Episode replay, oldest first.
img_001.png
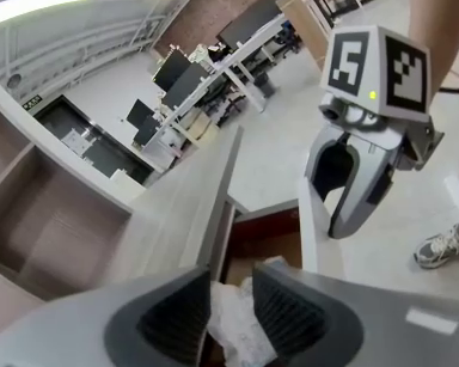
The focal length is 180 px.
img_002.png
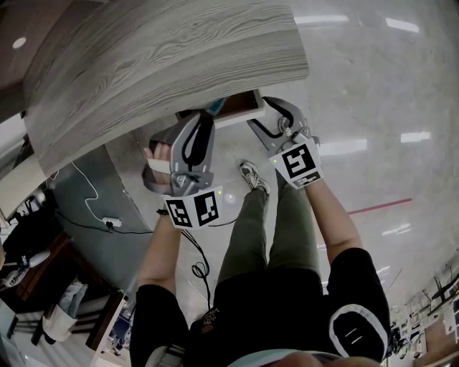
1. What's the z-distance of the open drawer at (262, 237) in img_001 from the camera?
263 millimetres
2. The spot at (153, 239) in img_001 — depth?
199 millimetres
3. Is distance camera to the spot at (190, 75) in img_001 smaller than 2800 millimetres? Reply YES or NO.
YES
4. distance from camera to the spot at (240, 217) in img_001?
242 millimetres
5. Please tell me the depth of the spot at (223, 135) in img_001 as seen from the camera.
246 millimetres
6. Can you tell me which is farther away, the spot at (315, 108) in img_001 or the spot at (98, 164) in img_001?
the spot at (98, 164) in img_001
